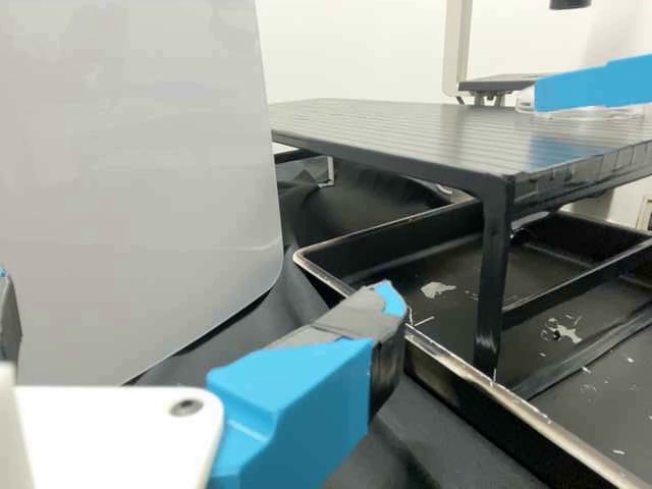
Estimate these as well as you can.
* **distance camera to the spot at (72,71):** 259 mm
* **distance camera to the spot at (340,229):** 632 mm
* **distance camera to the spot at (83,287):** 288 mm
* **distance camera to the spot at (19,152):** 245 mm
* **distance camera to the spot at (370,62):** 956 mm
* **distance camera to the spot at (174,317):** 351 mm
